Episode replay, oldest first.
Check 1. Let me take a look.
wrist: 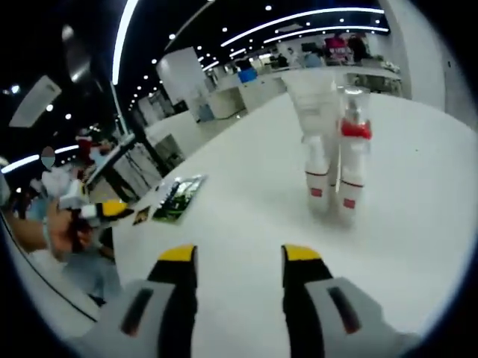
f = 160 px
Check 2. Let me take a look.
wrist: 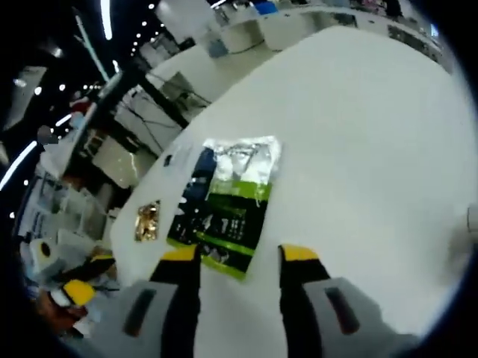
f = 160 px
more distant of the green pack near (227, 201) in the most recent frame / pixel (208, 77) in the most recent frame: pixel (208, 77) in the most recent frame
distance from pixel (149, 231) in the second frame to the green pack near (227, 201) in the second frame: 13.8 cm
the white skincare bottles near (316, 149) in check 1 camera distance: 15.1 cm
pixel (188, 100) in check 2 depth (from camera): 162.5 cm
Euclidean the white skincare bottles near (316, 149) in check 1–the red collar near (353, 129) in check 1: 4.7 cm
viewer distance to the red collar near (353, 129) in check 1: 12.2 cm
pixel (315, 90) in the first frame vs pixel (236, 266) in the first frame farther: pixel (236, 266) in the first frame
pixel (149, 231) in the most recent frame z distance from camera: 19.7 cm
